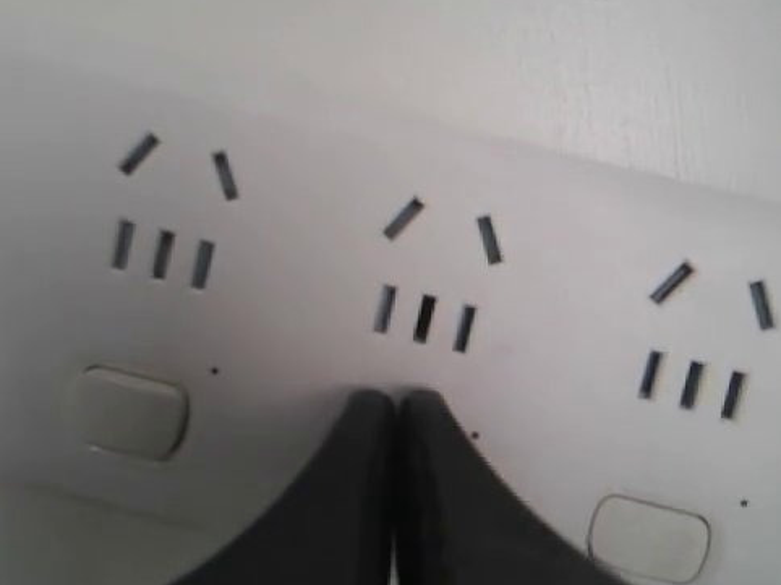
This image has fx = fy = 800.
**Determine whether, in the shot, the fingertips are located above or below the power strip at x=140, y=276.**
The fingertips appear below the power strip at x=140, y=276 in the shot.

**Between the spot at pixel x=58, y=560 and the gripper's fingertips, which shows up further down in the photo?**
The spot at pixel x=58, y=560 is further down in the photo.

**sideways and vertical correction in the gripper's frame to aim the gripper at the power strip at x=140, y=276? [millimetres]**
Move the gripper 40 mm to the left and 28 mm up.

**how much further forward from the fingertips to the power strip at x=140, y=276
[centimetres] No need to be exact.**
About 2 cm along the axis.

